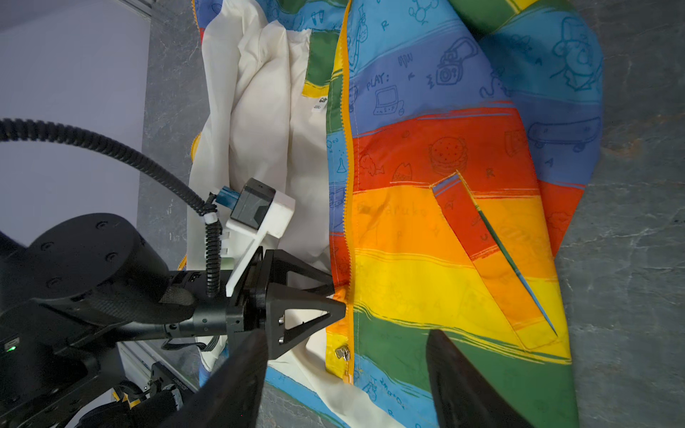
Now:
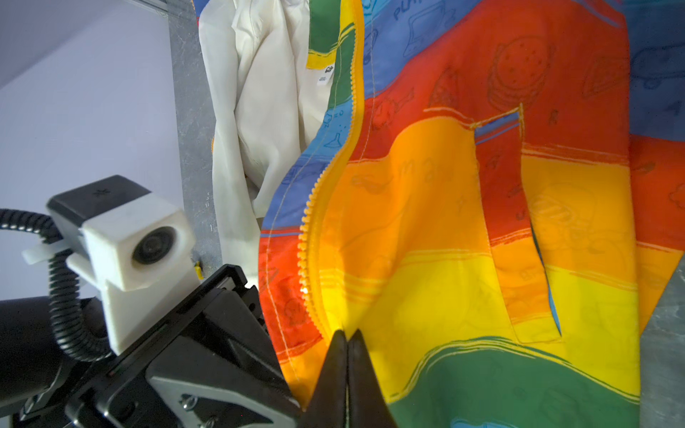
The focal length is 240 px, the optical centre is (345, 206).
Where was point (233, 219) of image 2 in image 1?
hidden
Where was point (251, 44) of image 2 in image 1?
[254, 66]
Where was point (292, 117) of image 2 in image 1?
[284, 136]
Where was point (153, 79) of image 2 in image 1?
[124, 76]
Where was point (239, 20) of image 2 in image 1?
[248, 43]
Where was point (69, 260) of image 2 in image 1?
moved
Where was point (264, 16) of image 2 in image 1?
[270, 45]
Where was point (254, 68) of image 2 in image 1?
[253, 87]
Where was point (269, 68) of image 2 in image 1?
[268, 90]
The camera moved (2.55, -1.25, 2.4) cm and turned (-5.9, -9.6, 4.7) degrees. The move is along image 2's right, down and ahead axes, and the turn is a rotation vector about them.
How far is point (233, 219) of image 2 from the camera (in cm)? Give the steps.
In image 1: hidden, so can't triangulate
Depth ≈ 29.4 cm
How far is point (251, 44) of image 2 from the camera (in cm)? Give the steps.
In image 1: (254, 66)
Lens distortion: small, but non-square pixels can throw off triangulation
Depth ≈ 25.1 cm
